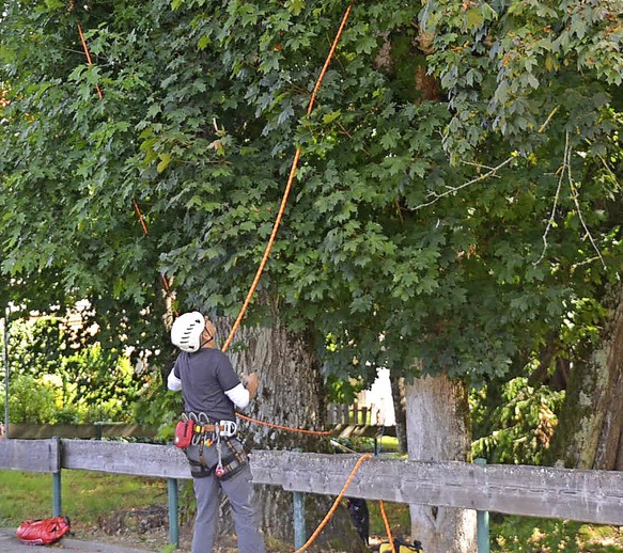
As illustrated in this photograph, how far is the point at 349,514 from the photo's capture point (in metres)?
11.6

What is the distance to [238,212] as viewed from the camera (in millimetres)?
9581

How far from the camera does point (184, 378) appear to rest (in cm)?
831

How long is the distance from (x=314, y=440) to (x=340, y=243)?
3396mm

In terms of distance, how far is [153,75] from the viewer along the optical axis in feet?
34.6

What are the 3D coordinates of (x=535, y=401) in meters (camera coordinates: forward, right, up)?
(13.99, 2.82, -1.58)

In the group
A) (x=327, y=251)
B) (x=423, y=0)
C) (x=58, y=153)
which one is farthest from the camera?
(x=58, y=153)

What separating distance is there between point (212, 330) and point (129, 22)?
14.0ft

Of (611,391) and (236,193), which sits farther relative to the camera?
(611,391)

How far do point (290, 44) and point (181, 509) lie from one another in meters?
6.18

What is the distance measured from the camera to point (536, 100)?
27.6 feet

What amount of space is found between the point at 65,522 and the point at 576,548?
17.3 feet

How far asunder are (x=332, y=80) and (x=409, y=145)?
2.85 ft

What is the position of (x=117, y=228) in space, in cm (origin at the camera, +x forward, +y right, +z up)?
(1103, -193, 47)

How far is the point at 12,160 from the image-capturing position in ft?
37.6

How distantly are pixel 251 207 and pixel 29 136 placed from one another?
2851 mm

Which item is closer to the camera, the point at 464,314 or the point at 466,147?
the point at 466,147

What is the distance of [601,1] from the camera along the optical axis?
7097 millimetres

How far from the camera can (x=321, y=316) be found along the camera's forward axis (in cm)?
1019

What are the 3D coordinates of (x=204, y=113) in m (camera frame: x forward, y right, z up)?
(10.37, -1.00, 1.52)

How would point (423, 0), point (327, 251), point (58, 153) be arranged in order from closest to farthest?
point (423, 0), point (327, 251), point (58, 153)

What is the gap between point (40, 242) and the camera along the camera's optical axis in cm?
1093
